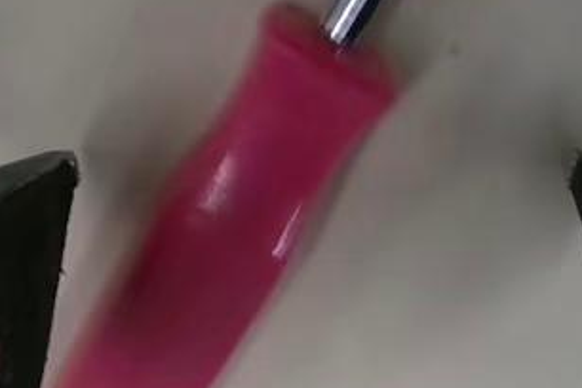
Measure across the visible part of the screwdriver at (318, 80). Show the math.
Actual span ≈ 1.8 cm
Edges: (257, 45), (380, 117)
Apparent span = √((380 - 257)² + (117 - 45)²) = 143 px
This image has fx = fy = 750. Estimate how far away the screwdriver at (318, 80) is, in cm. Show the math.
Depth = focal length × actual span / apparent span = 750 × 1.8 / 143 = 9.4 cm
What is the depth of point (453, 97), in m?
0.097
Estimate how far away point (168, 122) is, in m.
0.101
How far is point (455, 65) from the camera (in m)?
0.095
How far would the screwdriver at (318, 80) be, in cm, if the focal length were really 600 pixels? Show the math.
Depth = focal length × actual span / apparent span = 600 × 1.8 / 143 = 7.6 cm
